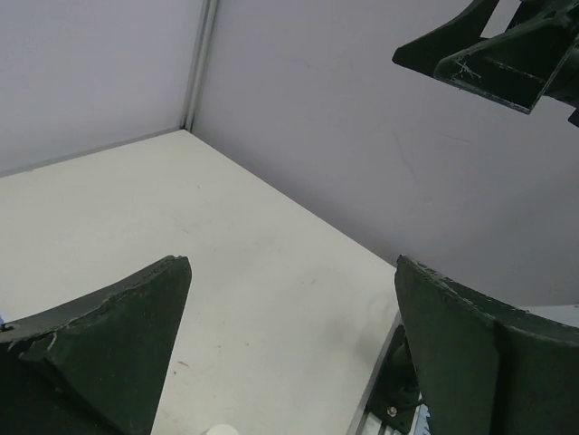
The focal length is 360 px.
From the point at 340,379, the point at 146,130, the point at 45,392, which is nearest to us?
the point at 45,392

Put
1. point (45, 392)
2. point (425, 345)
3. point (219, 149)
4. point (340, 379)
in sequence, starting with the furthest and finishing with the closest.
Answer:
1. point (219, 149)
2. point (340, 379)
3. point (425, 345)
4. point (45, 392)

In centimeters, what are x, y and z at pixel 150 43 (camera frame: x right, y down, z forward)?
(-29.8, -37.9, 75.3)

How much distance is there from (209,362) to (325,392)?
175 millimetres

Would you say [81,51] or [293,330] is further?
[81,51]

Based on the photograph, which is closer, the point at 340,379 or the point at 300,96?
the point at 340,379

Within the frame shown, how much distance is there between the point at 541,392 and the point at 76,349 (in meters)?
0.09

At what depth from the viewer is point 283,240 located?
0.75 m

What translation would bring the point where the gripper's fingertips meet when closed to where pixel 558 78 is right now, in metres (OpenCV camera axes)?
(0.233, -0.142, 0.155)

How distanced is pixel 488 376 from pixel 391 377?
1.792ft

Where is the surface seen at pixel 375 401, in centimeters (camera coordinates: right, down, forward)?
(13.0, 27.1, 53.2)

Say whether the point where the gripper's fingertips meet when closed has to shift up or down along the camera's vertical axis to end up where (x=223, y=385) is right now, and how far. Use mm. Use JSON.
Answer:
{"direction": "down", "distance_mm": 203}

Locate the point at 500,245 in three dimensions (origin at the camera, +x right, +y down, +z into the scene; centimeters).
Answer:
(44.4, 5.0, 74.0)

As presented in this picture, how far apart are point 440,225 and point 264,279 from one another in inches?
16.26

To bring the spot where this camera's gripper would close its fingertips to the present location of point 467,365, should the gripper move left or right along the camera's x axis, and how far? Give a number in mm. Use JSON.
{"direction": "right", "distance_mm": 44}

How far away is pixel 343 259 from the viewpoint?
77.1 cm

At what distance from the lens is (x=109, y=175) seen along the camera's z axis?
714 millimetres

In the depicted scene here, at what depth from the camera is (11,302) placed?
0.46m

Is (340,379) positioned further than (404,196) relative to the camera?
No

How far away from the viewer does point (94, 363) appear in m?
0.08

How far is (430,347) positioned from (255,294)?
20.60 inches

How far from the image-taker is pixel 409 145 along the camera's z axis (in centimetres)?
74.7

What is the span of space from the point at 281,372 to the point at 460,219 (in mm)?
499

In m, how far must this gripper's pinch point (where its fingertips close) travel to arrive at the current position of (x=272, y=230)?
0.61

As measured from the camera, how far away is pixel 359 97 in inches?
29.77

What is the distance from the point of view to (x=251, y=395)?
0.48m

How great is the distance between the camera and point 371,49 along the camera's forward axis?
708 millimetres
